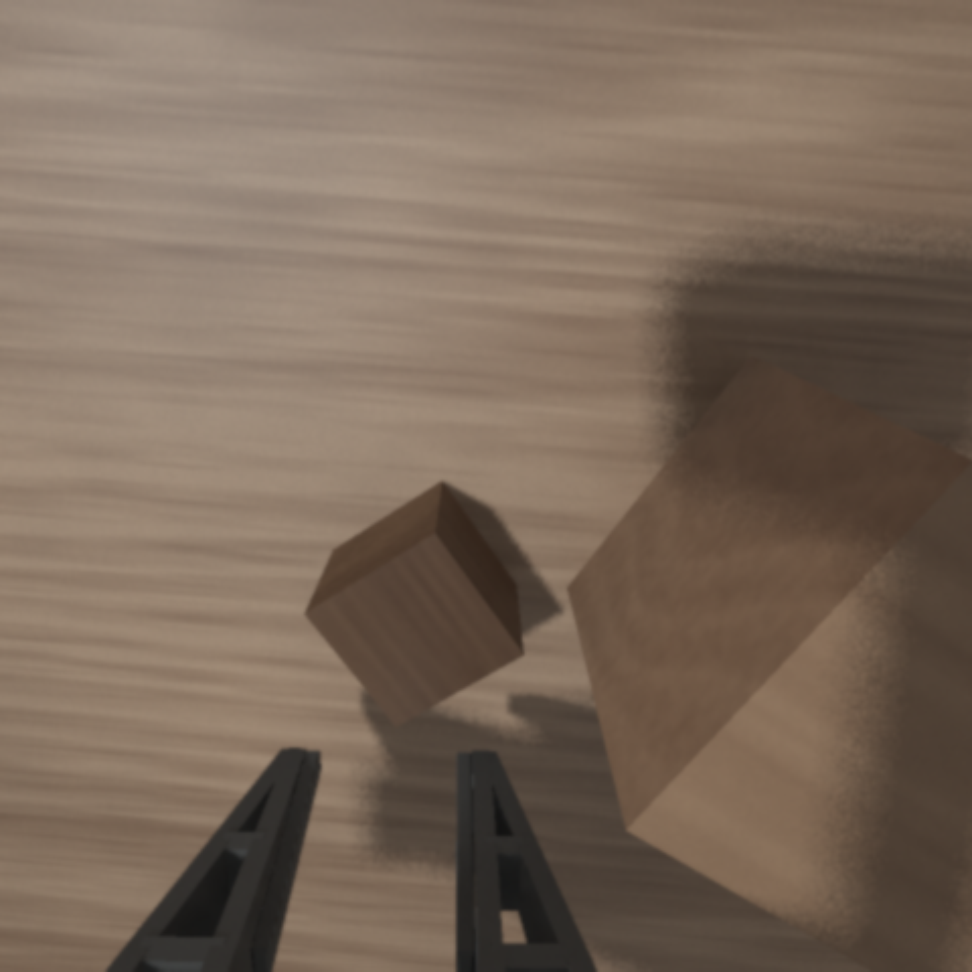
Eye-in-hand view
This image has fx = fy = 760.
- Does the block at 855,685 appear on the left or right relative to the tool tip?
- right
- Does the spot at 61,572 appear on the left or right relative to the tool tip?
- left
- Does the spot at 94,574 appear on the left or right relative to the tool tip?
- left
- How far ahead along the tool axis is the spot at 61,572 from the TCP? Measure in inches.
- about 1.0 inches
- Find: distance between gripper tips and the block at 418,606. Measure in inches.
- about 1.1 inches
